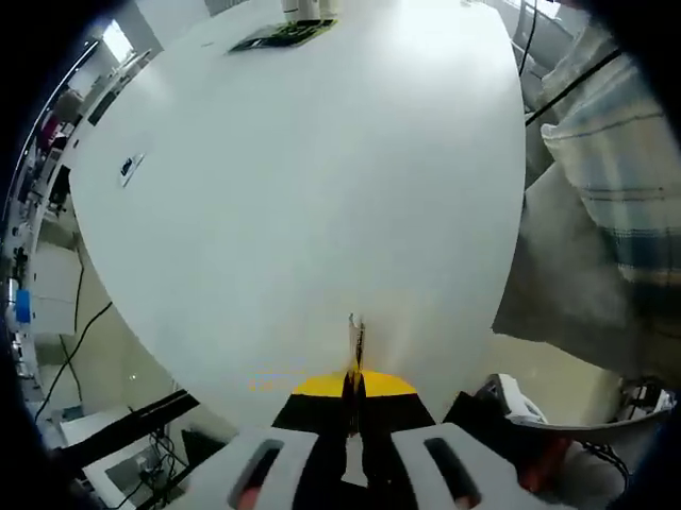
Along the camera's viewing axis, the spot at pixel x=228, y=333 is 121 millimetres out.
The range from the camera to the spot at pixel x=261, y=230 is 131 millimetres.
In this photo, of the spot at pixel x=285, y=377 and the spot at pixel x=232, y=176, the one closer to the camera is the spot at pixel x=285, y=377.
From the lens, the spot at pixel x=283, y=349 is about 119 millimetres away.
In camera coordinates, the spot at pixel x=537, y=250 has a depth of 123 millimetres.
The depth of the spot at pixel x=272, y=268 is 127 millimetres.
